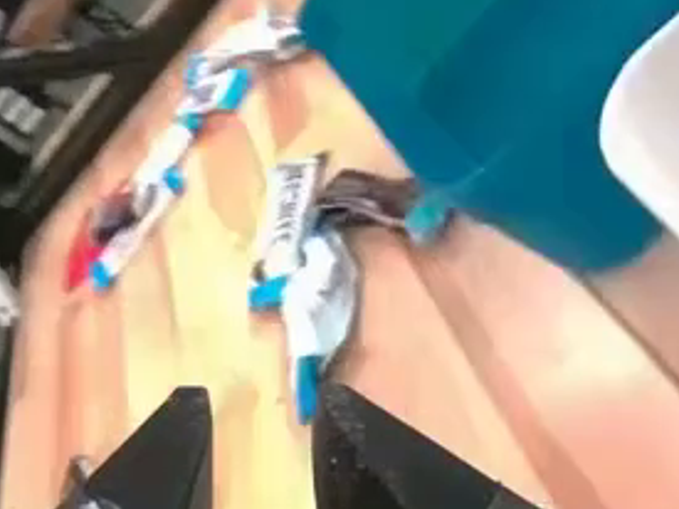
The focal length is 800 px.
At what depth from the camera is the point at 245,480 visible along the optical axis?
0.28 m

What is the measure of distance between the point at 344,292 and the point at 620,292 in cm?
10.0

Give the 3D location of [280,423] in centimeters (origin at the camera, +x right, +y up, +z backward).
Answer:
(-2.2, -6.0, -28.5)

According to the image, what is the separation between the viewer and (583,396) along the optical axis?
214 mm

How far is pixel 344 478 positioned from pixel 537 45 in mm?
147

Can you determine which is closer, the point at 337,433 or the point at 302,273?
the point at 337,433

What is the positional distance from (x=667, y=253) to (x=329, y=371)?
114 mm

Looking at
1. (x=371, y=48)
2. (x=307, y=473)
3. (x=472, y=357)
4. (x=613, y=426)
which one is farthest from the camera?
(x=371, y=48)

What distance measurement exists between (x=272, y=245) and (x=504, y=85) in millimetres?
147

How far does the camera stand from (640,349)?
21.0 centimetres

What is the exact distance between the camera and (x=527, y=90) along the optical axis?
0.21 meters

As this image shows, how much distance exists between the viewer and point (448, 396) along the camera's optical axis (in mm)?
242

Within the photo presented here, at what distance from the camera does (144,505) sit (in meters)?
0.07

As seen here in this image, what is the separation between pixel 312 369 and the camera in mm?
283

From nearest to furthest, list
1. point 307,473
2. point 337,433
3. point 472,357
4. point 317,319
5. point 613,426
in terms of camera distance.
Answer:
1. point 337,433
2. point 613,426
3. point 472,357
4. point 307,473
5. point 317,319

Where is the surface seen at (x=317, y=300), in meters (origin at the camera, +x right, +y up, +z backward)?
(-0.009, -0.017, -0.300)

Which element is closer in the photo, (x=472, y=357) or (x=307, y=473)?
(x=472, y=357)

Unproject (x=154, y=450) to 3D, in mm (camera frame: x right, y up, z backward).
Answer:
(-19, -20, -80)

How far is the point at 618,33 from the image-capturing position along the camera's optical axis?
8.33 inches

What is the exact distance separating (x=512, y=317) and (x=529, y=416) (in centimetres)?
3.2

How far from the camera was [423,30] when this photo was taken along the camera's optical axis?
33.2 centimetres

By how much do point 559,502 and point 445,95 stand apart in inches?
4.09
